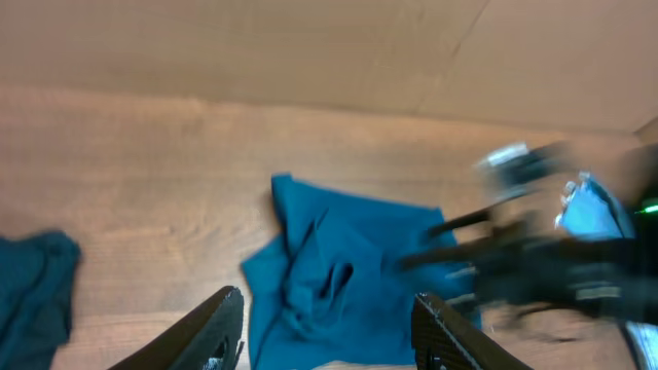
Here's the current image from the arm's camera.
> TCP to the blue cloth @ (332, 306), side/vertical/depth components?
0.1 inches right; 10.3 inches down; 9.9 inches forward
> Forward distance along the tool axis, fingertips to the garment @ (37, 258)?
9.1 inches
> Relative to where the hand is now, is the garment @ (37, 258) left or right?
Left
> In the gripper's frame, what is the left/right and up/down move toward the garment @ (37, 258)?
13.2 inches left; 6.6 inches down
